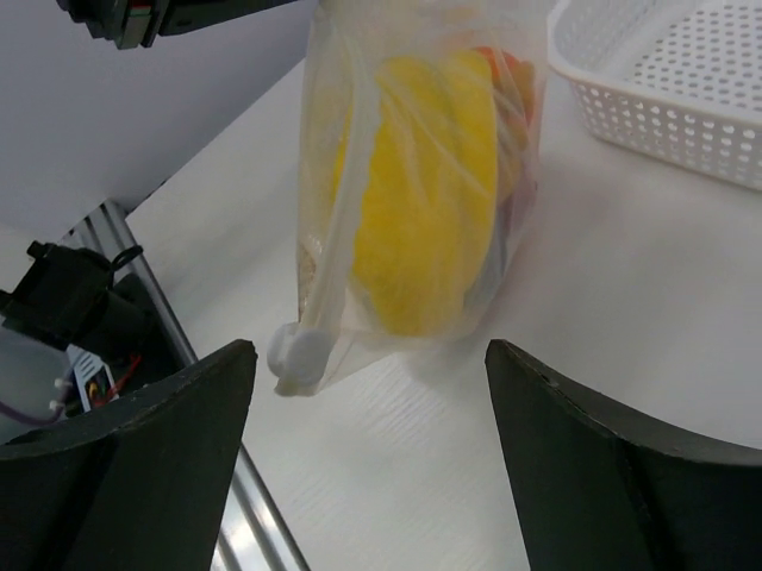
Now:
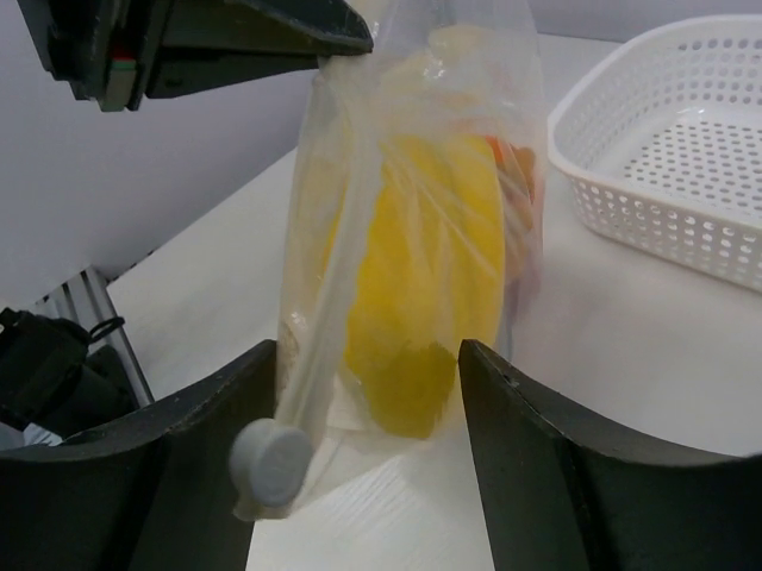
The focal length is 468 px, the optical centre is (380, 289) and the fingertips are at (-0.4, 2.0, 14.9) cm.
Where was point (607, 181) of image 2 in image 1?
[611, 83]
